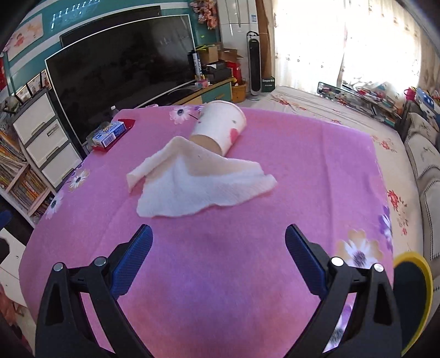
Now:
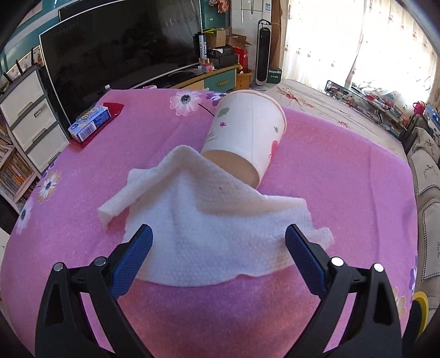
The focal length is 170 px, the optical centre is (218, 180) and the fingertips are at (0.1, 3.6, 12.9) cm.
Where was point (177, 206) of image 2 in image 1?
[176, 173]
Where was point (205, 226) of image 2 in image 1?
[192, 182]
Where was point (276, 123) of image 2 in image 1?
[235, 118]
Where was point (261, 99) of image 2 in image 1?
[224, 104]
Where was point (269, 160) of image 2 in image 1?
[229, 140]
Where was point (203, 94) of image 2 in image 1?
[192, 107]
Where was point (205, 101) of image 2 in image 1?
[193, 112]
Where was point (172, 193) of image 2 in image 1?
[172, 167]
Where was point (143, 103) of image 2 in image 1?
[149, 118]
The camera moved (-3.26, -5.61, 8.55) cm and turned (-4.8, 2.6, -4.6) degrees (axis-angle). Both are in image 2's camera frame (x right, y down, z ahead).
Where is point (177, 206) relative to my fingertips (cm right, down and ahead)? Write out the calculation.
Match in image 1: (176, 173)
Lens distortion: small
Corrected for the turn = (176, 173) rotated by (4.8, -2.6, 4.6) degrees = (169, 155)
Parallax in y = 155 - 206 = -51 px
Pixels from centre = 155 - 180 = -25 px
Depth = (focal length * move down - pixels from centre * move ahead) / parallax = (170 * (-5.61) - (-25) * 8.55) / (-51) = (-953.7 - (-213.75)) / (-51) = -739.95 / (-51) = 14.5 cm
Right of the camera: about -3.6 cm
Down from the camera: about 2.4 cm
From the fingertips = (right, down, depth) - fingertips = (-3.6, 2.4, 14.5) - (0.1, 3.6, 12.9) = (-3.7, -1.2, 1.6) cm
Is that point where the fingertips would close? no
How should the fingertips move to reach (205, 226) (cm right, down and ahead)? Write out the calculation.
Match in image 1: (192, 182)
Lens distortion: small
Corrected for the turn = (192, 182) rotated by (4.8, -2.6, 4.6) degrees = (184, 165)
Parallax in y = 165 - 226 = -61 px
Pixels from centre = 165 - 180 = -15 px
Depth = (focal length * move down - pixels from centre * move ahead) / parallax = (170 * (-5.61) - (-15) * 8.55) / (-61) = (-953.7 - (-128.25)) / (-61) = -825.45 / (-61) = 13.5 cm
Right of the camera: about -1.1 cm
Down from the camera: about 3.8 cm
From the fingertips = (right, down, depth) - fingertips = (-1.1, 3.8, 13.5) - (0.1, 3.6, 12.9) = (-1.2, 0.2, 0.6) cm
Is that point where the fingertips would close? maybe
